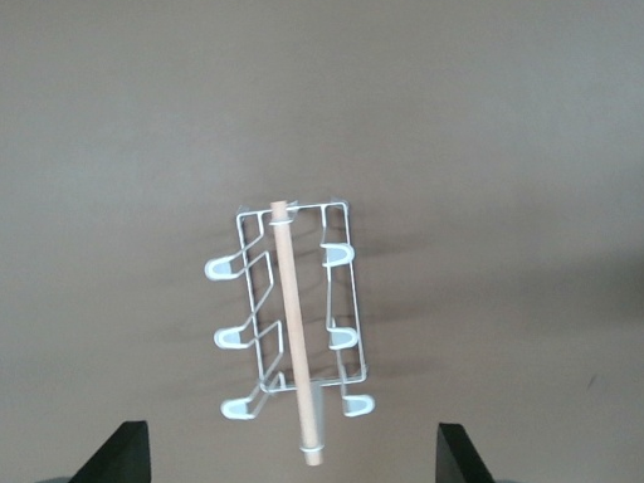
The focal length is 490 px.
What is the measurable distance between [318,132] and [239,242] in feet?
0.536

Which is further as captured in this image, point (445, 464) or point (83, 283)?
point (83, 283)

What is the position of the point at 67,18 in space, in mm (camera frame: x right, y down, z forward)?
(-294, -257, 573)

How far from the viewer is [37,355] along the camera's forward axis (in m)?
0.620

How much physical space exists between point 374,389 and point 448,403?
0.100 m

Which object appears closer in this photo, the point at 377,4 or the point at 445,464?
the point at 445,464

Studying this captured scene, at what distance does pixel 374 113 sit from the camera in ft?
1.919

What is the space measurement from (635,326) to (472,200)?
0.272 metres

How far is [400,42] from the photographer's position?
0.576 m

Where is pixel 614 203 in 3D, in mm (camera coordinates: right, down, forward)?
(359, -47, 597)

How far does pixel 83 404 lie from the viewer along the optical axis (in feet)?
2.060

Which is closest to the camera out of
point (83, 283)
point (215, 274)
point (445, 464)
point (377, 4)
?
point (445, 464)

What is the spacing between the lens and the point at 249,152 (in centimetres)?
59.1

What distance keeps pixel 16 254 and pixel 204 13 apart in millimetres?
373

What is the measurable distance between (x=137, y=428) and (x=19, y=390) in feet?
1.966

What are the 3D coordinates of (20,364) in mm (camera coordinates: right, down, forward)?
(-391, 159, 621)

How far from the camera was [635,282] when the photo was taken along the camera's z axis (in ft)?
1.994

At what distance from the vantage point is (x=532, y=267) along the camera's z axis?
0.606 meters

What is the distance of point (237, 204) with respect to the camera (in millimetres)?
598

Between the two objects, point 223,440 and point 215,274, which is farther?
point 223,440

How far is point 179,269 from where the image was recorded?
1.993ft

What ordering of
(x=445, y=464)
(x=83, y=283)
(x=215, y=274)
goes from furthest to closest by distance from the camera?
(x=83, y=283)
(x=215, y=274)
(x=445, y=464)

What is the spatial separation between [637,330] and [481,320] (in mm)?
203
